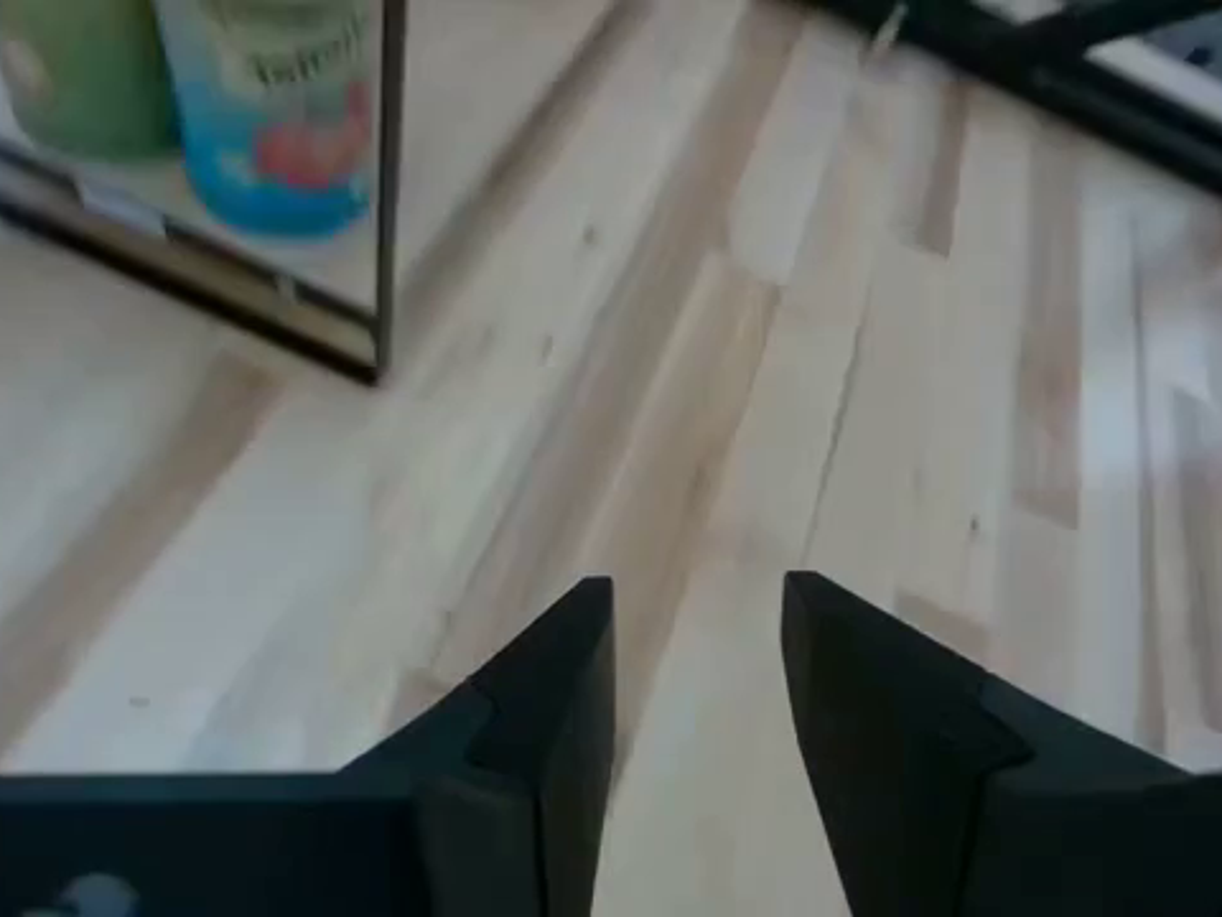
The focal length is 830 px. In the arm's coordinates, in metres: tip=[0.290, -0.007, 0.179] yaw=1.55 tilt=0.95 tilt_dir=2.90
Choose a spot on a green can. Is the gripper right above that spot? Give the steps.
Green can: at (80, 52)
Where the gripper would land: (480, 836)
Error right in the picture: about -0.164 m
Error up in the picture: about 0.213 m
Picture right, in the arm's axes = (cos(yaw), sin(yaw)) = (cos(1.55), sin(1.55)) = (0.021, 1.000)
Picture up, in the arm's axes = (-sin(yaw), cos(yaw)) = (-1.000, 0.021)
Move = error right * picture right + error up * picture up = -0.164 * (0.021, 1.000) + 0.213 * (-1.000, 0.021) = (-0.216, -0.160) m
Goal = tip + move = (0.290, -0.007) + (-0.216, -0.160) = (0.074, -0.167) m
Distance to move = sqrt((-0.216)^2 + (-0.160)^2) = 0.269 m
Lined up (within 0.02 m)? 0.269 >= 0.02, so no
